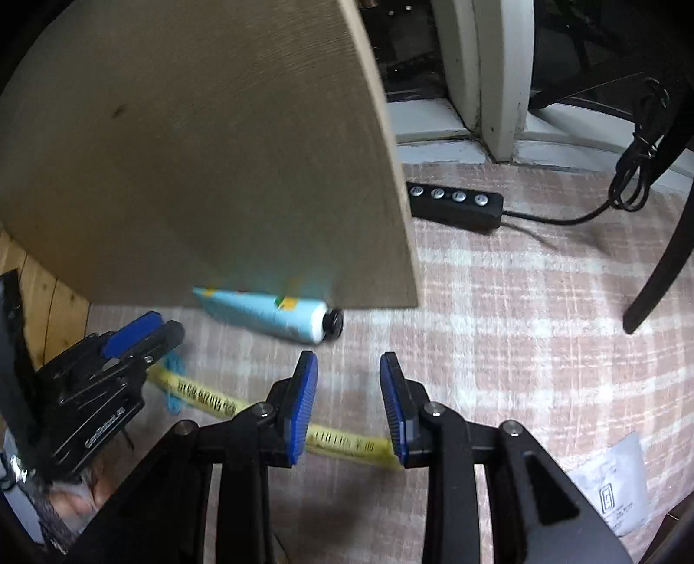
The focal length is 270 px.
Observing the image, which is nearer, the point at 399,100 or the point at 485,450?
the point at 485,450

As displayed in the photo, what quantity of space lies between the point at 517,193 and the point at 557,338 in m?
0.10

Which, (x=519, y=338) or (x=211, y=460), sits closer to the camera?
(x=211, y=460)

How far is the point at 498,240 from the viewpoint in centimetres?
14.5

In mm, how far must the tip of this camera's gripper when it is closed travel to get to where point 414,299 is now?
49

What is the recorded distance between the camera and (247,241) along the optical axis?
0.12 meters

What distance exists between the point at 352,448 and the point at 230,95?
0.16 m

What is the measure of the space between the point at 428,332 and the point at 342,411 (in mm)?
69

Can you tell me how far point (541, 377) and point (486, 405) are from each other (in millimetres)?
36

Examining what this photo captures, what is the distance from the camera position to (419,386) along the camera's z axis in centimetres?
9.3

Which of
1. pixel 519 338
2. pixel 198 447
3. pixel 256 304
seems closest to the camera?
pixel 198 447

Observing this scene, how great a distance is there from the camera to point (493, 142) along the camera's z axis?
14.5 cm

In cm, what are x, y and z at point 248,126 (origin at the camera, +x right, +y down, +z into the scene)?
(-2.9, -4.9, 6.5)

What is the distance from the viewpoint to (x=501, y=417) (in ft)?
0.38

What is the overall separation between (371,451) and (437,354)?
65mm

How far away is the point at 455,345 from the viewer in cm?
13.7

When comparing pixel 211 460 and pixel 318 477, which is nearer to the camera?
pixel 211 460

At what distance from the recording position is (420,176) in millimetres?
175

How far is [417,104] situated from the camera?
170mm

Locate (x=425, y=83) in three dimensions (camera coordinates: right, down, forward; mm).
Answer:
(59, -156, 150)

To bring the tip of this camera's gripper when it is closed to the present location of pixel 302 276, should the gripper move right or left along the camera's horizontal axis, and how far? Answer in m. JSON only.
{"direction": "left", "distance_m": 0.024}

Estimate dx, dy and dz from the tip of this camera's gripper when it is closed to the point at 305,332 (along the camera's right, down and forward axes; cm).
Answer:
(-2.4, -1.3, 1.6)

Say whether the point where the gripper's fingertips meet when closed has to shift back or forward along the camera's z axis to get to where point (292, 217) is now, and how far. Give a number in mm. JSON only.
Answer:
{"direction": "back", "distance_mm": 31}

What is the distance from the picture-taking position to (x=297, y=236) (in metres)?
0.11

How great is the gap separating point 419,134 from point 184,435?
0.736 feet

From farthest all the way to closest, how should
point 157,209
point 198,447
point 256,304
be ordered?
point 256,304
point 157,209
point 198,447

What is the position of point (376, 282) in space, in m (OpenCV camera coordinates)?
(0.015, -0.004, 0.130)
